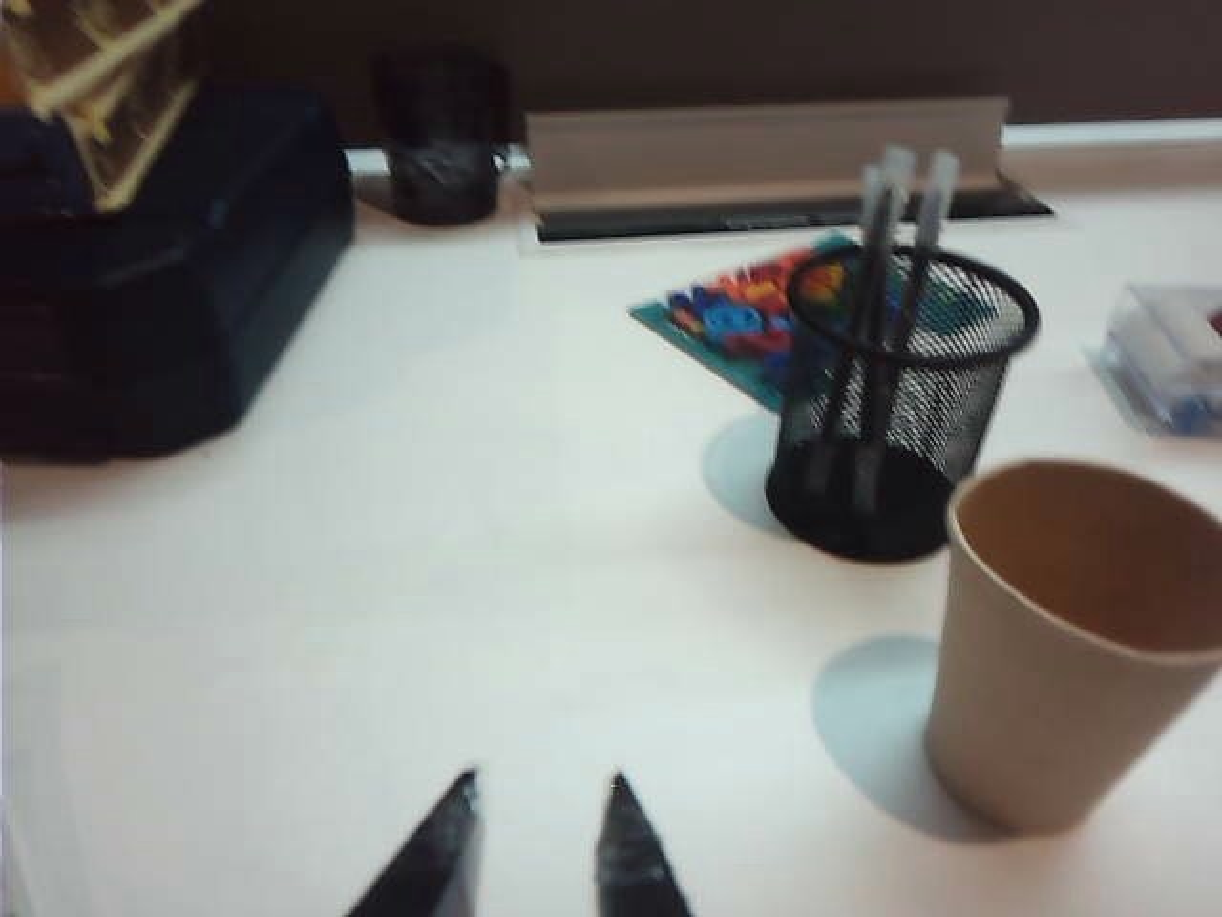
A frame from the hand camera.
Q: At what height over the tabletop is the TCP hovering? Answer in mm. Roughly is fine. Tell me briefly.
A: The tool tip's height over the tabletop is 159 mm.
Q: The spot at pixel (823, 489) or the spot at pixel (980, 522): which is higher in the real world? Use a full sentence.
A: Of the spot at pixel (823, 489) and the spot at pixel (980, 522), the spot at pixel (980, 522) is higher.
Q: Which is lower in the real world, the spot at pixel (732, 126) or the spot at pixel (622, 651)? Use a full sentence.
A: Of the spot at pixel (732, 126) and the spot at pixel (622, 651), the spot at pixel (622, 651) is lower.
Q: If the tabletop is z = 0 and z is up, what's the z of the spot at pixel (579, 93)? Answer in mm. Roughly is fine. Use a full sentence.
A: Relative to the tabletop, the height of the spot at pixel (579, 93) is 62 mm.
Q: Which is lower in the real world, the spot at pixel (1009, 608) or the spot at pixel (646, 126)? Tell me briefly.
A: The one that's lower is the spot at pixel (646, 126).
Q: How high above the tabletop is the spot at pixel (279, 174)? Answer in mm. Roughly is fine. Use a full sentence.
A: Relative to the tabletop, the height of the spot at pixel (279, 174) is 81 mm.
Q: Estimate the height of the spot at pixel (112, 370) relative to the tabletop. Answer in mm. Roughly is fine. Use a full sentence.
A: Measured up from the tabletop, the spot at pixel (112, 370) is at 49 mm.
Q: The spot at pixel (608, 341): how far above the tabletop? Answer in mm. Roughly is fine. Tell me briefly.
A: The spot at pixel (608, 341) is 0 mm above the tabletop.
